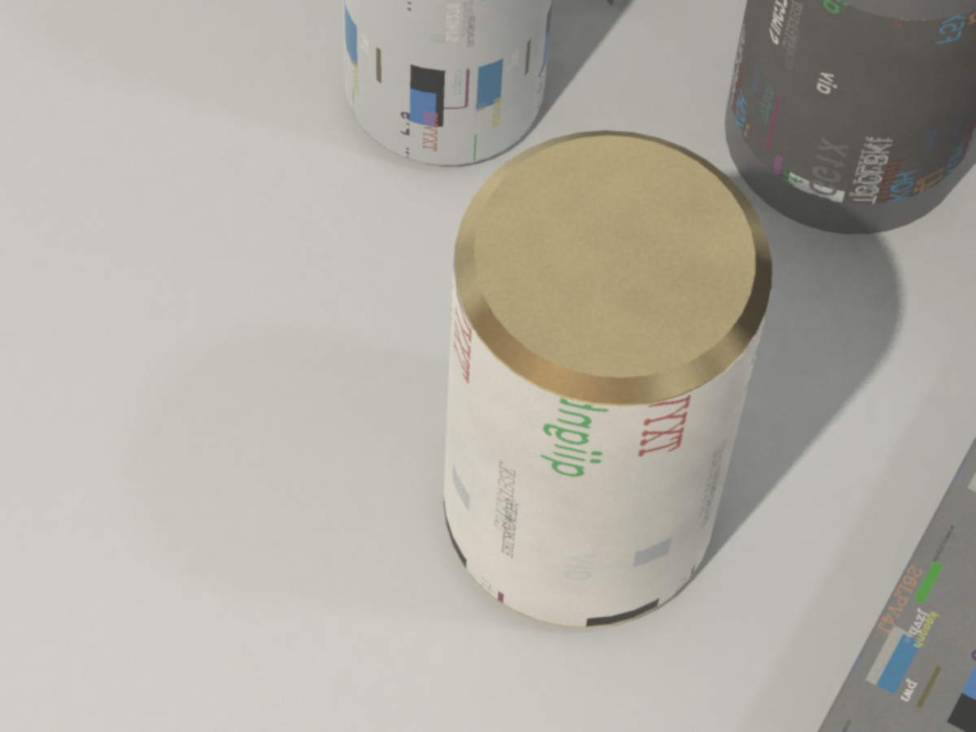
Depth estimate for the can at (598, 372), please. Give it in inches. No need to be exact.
21
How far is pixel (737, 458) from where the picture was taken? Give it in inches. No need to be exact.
26
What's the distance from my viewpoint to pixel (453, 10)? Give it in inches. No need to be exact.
25
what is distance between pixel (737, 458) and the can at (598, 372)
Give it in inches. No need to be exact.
5
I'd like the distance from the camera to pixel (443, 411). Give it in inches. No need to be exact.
26
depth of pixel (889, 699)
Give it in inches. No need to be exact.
23
